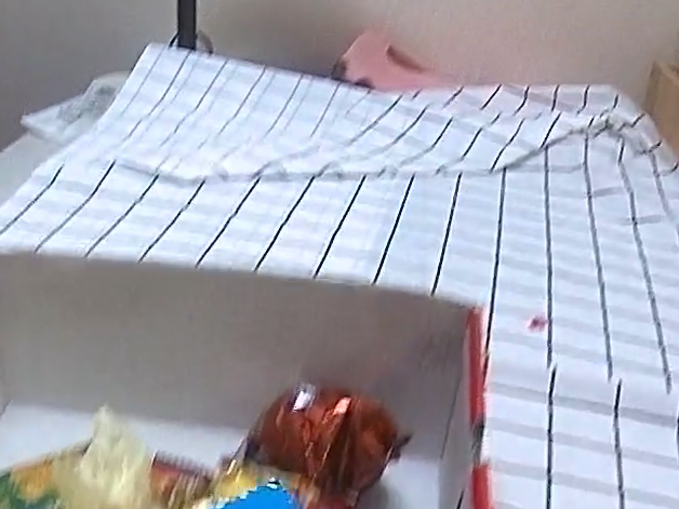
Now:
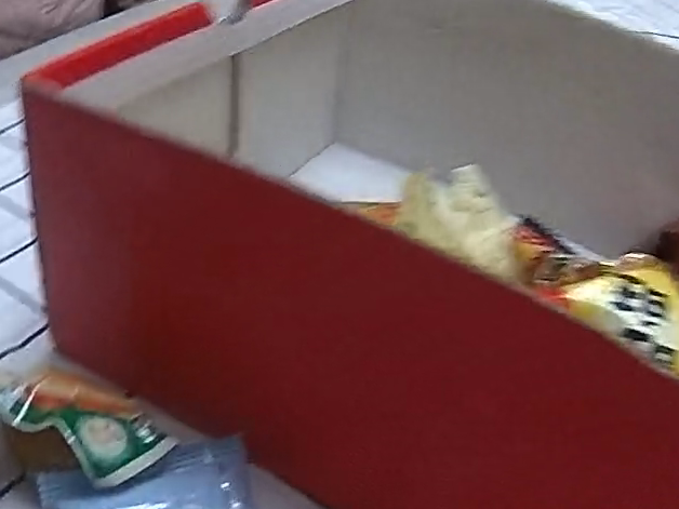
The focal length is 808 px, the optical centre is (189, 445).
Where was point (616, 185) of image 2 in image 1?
[230, 378]
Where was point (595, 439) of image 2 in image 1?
out of view
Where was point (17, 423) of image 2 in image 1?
out of view
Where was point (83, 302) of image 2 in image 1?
out of view
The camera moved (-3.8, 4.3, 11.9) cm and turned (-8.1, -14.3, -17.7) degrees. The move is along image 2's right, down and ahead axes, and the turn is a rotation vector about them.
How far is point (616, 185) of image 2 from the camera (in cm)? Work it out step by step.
In image 1: (230, 378)
Lens distortion: too large to triangulate
Depth by eye ≈ 31.3 cm
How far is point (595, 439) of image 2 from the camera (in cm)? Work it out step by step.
In image 1: out of view, so can't triangulate
Depth by eye ≈ 16.0 cm
